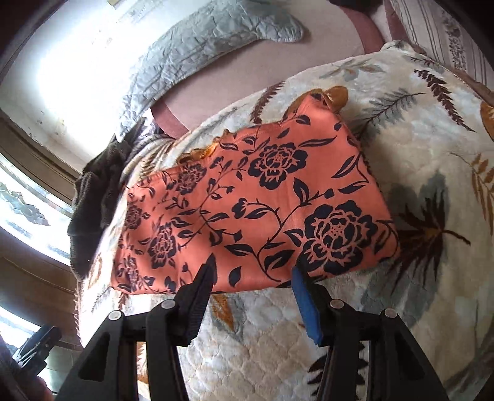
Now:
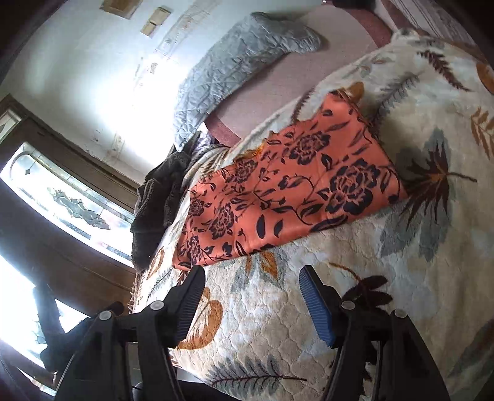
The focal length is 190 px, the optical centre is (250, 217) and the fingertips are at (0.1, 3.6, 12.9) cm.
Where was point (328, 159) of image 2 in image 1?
[304, 189]
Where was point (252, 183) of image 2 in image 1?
[198, 199]
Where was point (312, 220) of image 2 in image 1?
[281, 276]
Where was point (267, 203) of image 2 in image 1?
[218, 235]
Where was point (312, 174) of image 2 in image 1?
[280, 204]
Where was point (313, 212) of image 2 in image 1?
[282, 263]
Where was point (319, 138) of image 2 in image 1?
[291, 153]
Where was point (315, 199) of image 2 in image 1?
[282, 241]
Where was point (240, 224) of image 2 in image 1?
[184, 256]
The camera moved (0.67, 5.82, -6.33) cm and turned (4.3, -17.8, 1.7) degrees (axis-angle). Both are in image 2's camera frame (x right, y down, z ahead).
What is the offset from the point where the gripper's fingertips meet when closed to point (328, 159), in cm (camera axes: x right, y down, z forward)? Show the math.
Same point in image 1: (304, 189)
Lens distortion: too large to triangulate
Depth: about 22.9 cm
Right of the camera: about 10.4 cm
Down from the camera: about -7.6 cm
From the fingertips = (right, down, depth) - fingertips = (10.4, -7.6, 22.9) - (0.1, 3.6, 12.9) = (10.3, -11.2, 10.0) cm
Is that point where the fingertips would close? no
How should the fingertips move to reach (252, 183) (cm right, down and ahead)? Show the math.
Same point in image 1: (198, 199)
Lens distortion: small
Without the rotation = (198, 199) rotated by (-4.3, 17.8, -1.7) degrees = (258, 214)
Shift in y = 214 - 183 = 31 px
Pixels from centre = 214 - 217 = -3 px
Depth = (focal length * move down - pixels from centre * move ahead) / shift = (190 * 5.82 - (-3) * (-6.33)) / 31 = (1105.8 - 18.99) / 31 = 1086.81 / 31 = 35.1 cm
Right of the camera = (x - centre x) * depth / focal length = (252 - 250) * 35.1 / 190 = 0.4 cm
Down from the camera = (y - centre y) * depth / focal length = (183 - 217) * 35.1 / 190 = -6.3 cm
From the fingertips = (right, down, depth) - fingertips = (0.4, -6.3, 35.1) - (0.1, 3.6, 12.9) = (0.3, -9.9, 22.2) cm
Is that point where the fingertips would close? no
